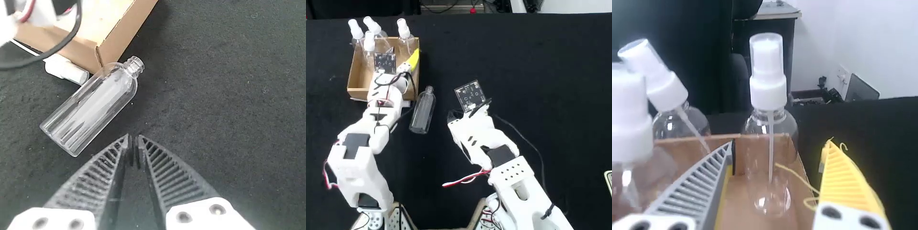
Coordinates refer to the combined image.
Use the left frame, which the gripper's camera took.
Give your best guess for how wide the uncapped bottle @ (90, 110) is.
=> 3.8 cm.
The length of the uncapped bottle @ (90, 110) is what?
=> 10.1 cm.
